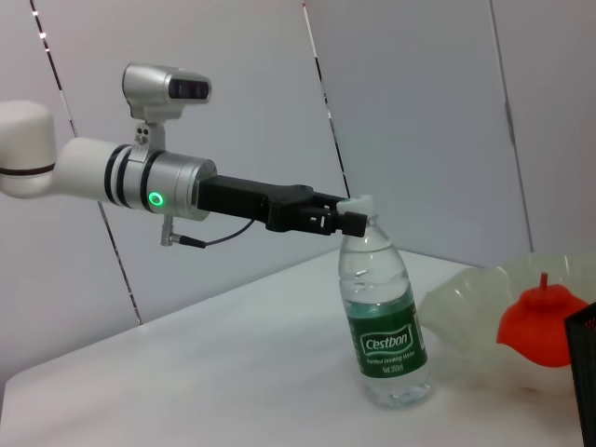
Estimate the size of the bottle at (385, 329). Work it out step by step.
Actual size ≈ 17.1 cm
Edge pixels: (353, 199), (404, 405)
Size in pixels = √((404 - 353)² + (405 - 199)²) = 212 px
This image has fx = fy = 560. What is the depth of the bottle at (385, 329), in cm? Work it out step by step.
Distance = focal length · actual size / size in pixels = 560 · 17.1 / 212 = 45.2 cm
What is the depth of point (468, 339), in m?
0.538
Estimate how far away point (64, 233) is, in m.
0.825
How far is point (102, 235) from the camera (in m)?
0.847
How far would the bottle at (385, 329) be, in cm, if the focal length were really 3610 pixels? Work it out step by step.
Distance = focal length · actual size / size in pixels = 3610 · 17.1 / 212 = 291.2 cm
